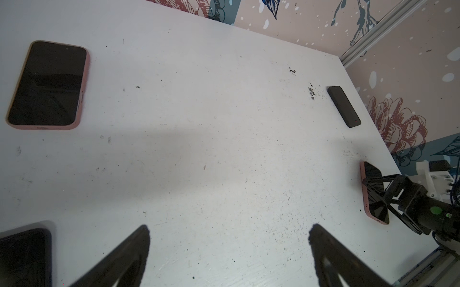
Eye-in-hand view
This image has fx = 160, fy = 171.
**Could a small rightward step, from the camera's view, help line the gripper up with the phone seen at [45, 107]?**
No.

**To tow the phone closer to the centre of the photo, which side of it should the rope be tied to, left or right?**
Right.

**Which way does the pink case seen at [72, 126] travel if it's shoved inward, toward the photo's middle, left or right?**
Right.

